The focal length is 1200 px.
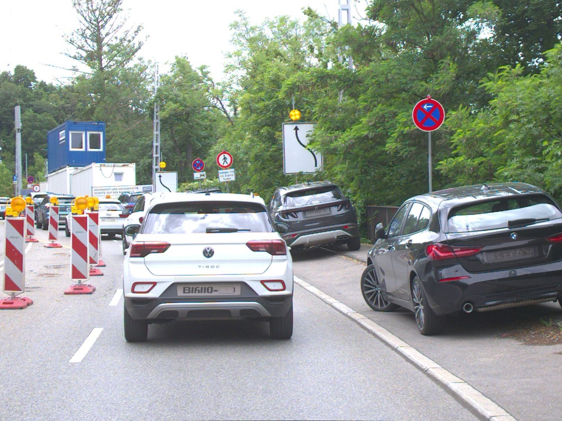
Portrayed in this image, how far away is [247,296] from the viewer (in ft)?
38.0

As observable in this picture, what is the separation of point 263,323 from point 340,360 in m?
1.24

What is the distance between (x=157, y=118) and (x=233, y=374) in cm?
6187

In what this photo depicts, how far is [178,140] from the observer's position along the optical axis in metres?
76.3

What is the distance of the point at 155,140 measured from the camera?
239 ft

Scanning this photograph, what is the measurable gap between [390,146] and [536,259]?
59.7 feet

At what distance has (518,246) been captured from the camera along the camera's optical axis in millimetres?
11734

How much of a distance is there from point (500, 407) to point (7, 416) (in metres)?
3.43

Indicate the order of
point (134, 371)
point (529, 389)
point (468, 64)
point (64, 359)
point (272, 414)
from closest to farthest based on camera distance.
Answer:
point (272, 414), point (529, 389), point (134, 371), point (64, 359), point (468, 64)

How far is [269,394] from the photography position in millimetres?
9306

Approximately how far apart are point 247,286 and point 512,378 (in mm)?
3014

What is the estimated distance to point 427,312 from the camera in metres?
12.6

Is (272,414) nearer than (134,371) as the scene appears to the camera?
Yes

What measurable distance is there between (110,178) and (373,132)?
4187cm

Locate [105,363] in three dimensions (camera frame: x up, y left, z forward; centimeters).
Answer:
(-139, 160, 1099)

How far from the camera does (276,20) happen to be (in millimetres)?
52264

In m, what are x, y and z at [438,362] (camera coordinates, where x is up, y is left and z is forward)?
(-1.34, -1.38, 10.61)

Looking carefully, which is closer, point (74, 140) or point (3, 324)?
point (3, 324)

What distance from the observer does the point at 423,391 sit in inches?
363

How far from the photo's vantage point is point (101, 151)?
246 feet

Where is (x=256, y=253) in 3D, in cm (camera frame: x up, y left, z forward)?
(-41, 24, 1167)

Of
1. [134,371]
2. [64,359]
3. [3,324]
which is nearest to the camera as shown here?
[134,371]

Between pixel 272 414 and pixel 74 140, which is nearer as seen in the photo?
pixel 272 414
